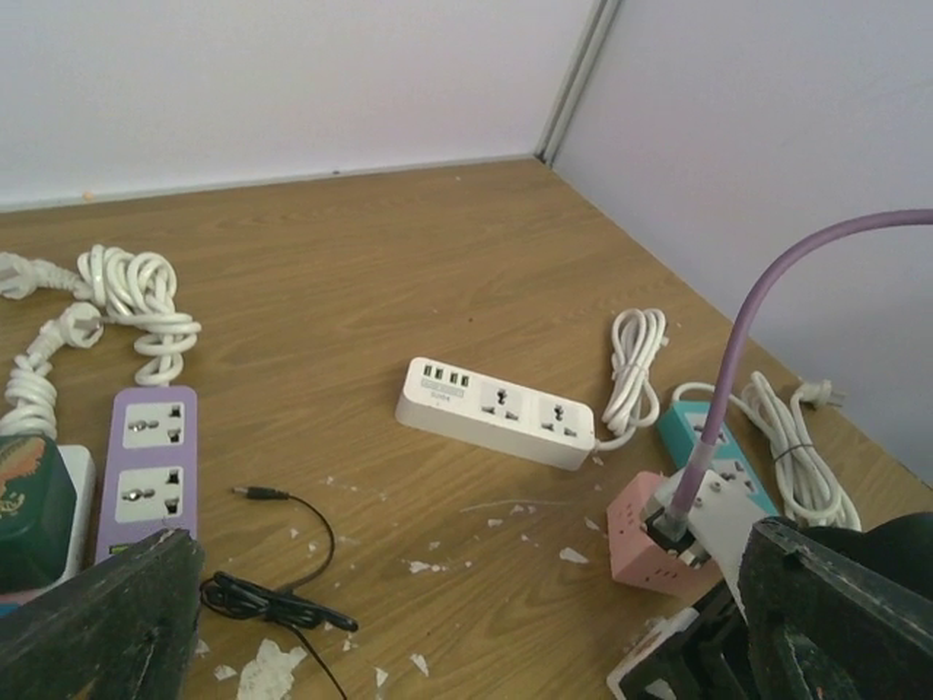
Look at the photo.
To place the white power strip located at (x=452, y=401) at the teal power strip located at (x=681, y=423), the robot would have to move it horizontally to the right in the image.
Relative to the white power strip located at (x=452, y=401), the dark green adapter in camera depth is closer.
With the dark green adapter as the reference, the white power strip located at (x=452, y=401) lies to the right in the picture.
